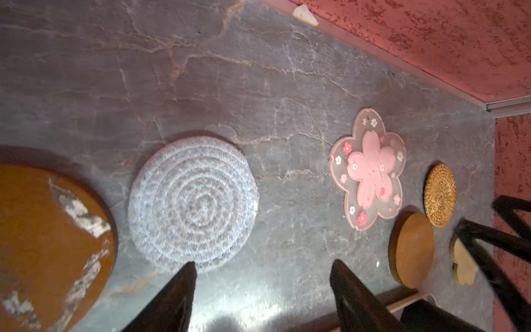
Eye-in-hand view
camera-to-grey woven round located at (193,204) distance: 15.7 cm
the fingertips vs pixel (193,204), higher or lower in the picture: lower
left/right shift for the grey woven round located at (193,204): left by 5.9 cm
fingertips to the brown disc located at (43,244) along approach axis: 1.8 cm
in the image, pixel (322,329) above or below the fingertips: below
